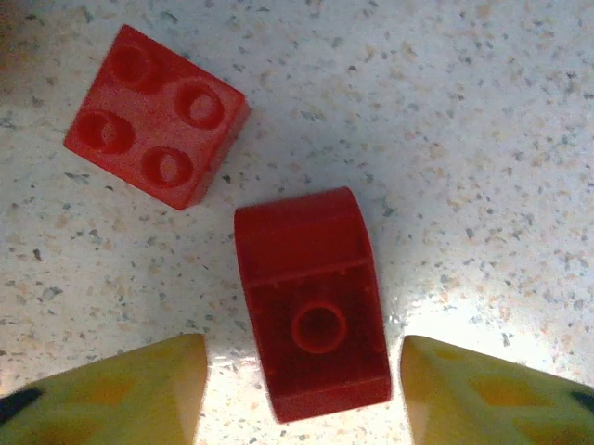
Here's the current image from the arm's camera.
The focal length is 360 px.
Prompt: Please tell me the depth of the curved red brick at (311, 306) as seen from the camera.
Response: 8.9 centimeters

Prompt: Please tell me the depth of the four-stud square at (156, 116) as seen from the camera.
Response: 8.3 centimeters

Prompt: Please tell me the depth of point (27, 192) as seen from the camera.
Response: 10.1 centimeters

